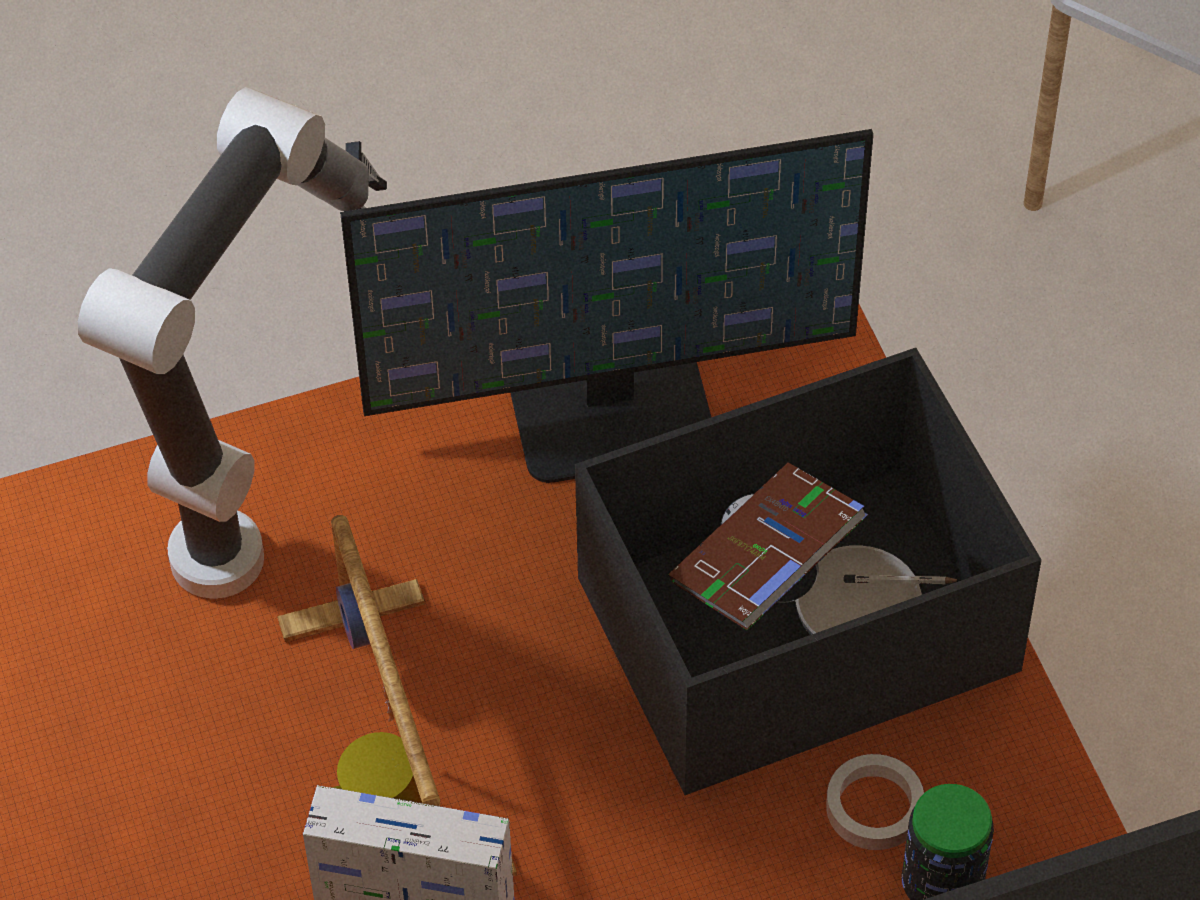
### How far away does the book at pixel x=767, y=545 sit from the point where this was shot? Tell me briefly.
That's 347 centimetres.

### Which has the lower depth value, the jar at pixel x=946, y=841 or the point at x=1085, y=49? Tell me briefly.
That's the jar at pixel x=946, y=841.

### In this picture, how far from the camera is the point at x=972, y=546? Tell me briefly.
It's 360 centimetres away.

